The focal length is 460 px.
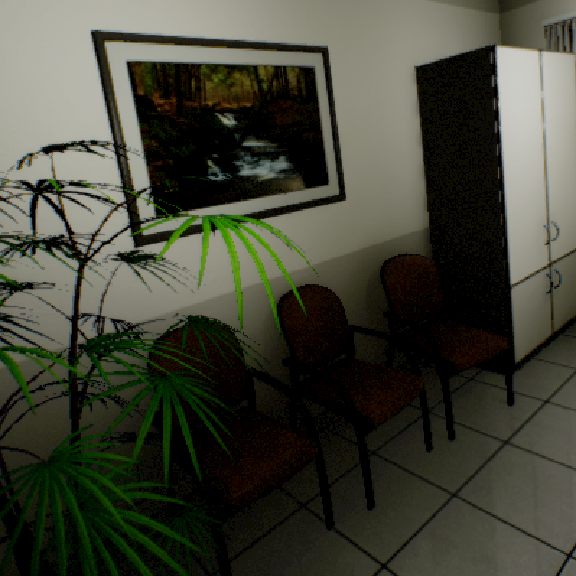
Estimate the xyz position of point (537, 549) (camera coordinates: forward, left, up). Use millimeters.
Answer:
(1880, -987, -1013)

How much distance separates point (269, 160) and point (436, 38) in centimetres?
181

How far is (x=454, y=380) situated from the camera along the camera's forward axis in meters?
3.19

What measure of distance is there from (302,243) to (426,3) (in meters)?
2.02

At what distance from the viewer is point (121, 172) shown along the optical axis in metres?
1.96

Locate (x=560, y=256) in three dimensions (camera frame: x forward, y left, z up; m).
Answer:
(3.34, -2.05, 0.25)

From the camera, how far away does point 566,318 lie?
3.51 m

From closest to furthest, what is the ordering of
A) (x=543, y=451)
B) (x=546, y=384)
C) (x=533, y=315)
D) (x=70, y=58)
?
(x=70, y=58) < (x=543, y=451) < (x=546, y=384) < (x=533, y=315)

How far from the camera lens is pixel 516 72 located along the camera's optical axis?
2675 millimetres

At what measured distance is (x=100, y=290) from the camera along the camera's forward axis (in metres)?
2.00

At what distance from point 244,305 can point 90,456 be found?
5.01 feet

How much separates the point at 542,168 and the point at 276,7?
2056 millimetres

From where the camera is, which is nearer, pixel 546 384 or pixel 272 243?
pixel 272 243

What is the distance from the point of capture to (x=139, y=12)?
1.92 meters

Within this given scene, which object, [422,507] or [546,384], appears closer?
[422,507]

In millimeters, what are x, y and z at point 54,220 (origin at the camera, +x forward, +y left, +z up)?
(1856, 915, 278)

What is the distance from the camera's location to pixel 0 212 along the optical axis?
1.75 meters

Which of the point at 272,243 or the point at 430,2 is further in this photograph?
the point at 430,2

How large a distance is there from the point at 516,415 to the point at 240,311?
2320mm

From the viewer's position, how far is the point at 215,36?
84.2 inches

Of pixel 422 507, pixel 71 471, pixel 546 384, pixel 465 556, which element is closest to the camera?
pixel 71 471

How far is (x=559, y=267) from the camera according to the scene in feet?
11.0

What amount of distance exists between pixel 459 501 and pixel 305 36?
249 centimetres
